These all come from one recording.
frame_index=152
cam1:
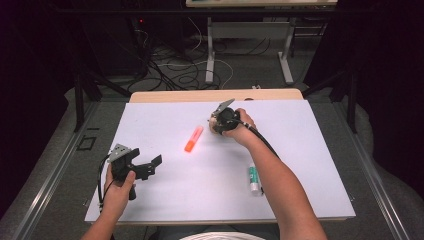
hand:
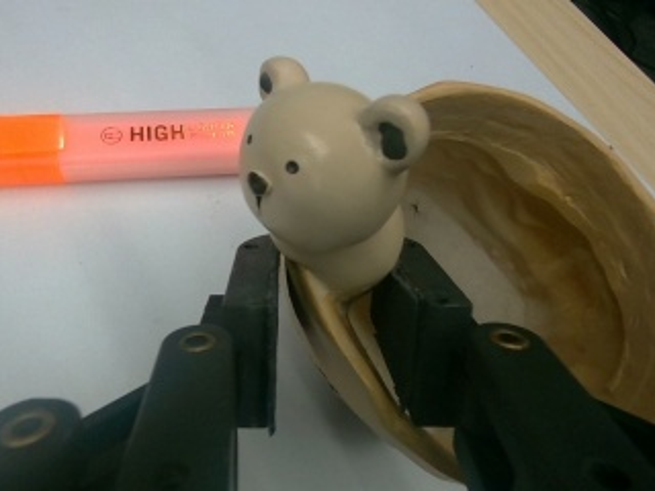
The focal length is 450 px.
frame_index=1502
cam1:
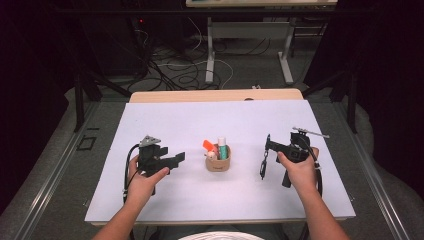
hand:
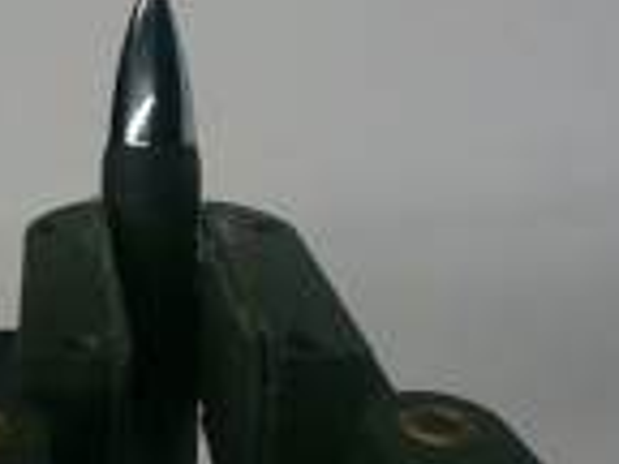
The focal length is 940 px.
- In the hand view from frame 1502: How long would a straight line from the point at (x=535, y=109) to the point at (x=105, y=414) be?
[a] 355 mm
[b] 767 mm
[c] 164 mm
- [c]
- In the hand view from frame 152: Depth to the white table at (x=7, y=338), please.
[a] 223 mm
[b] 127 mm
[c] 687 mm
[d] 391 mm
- [b]
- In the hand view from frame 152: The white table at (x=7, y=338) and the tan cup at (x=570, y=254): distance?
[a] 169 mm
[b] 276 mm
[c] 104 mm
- [a]
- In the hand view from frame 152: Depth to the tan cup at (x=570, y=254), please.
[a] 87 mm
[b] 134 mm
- [b]
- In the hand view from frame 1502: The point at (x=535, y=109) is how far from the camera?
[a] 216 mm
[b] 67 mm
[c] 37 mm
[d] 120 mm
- [a]
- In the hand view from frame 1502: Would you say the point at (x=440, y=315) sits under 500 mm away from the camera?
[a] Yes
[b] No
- [a]
